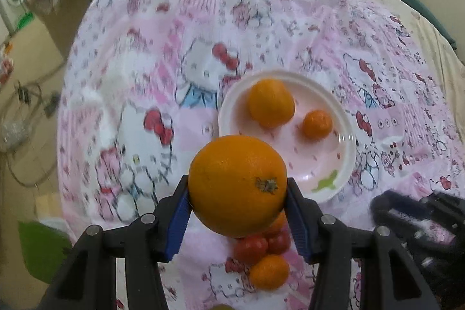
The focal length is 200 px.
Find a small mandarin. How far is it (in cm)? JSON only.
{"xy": [317, 125], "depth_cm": 25.3}
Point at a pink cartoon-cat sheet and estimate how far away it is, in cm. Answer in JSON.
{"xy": [179, 60], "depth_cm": 27.1}
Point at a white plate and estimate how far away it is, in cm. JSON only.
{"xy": [348, 147], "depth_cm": 25.4}
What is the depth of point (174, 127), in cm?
22.4
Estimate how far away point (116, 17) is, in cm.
25.7
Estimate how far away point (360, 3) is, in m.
0.545
